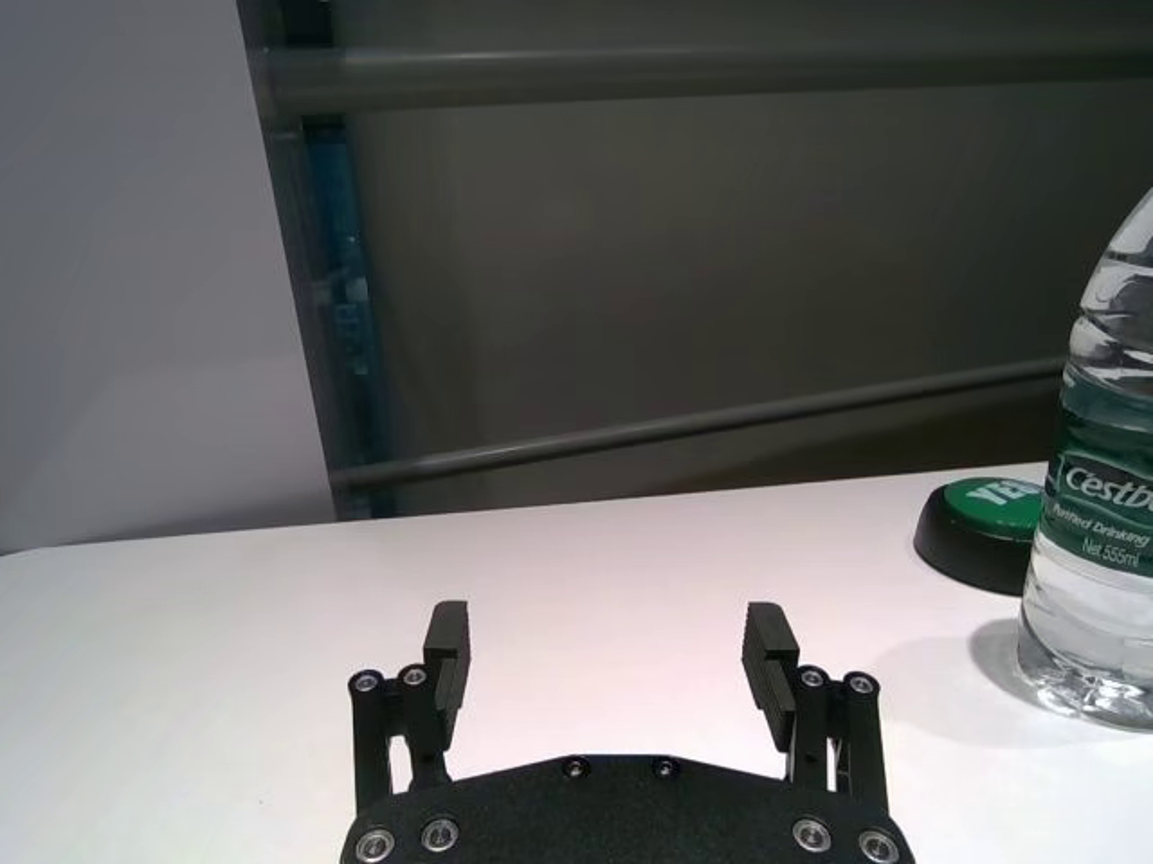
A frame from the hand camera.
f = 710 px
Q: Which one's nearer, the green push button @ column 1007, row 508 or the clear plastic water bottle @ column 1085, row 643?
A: the clear plastic water bottle
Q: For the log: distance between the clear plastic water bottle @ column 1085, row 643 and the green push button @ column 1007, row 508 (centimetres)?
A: 12.1 cm
